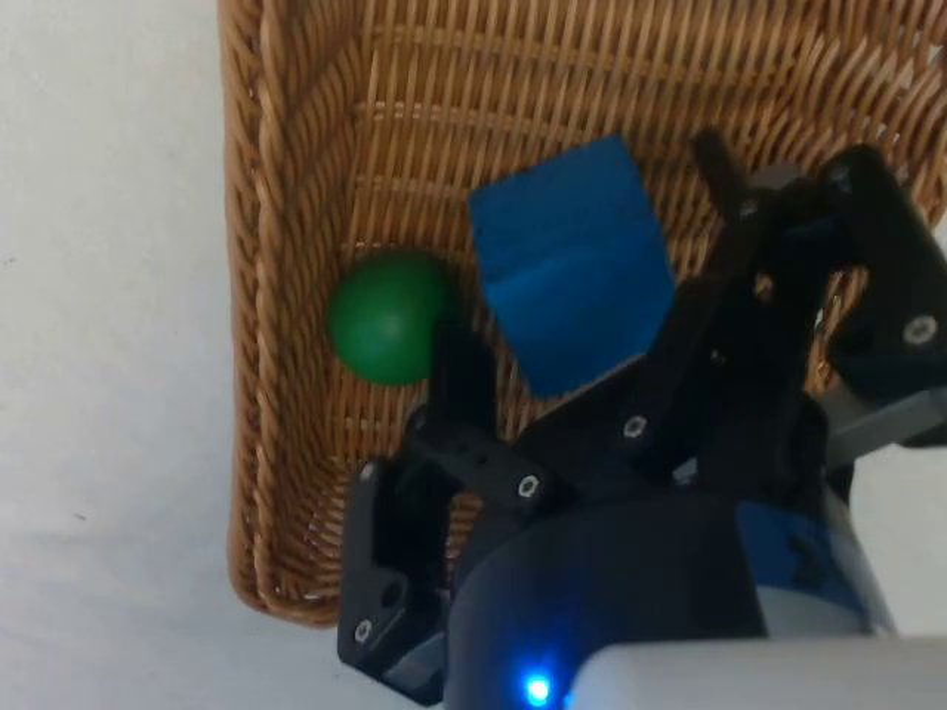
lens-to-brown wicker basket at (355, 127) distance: 10.6 inches.
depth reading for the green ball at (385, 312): 10.8 inches.
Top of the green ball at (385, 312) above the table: 2.1 inches.
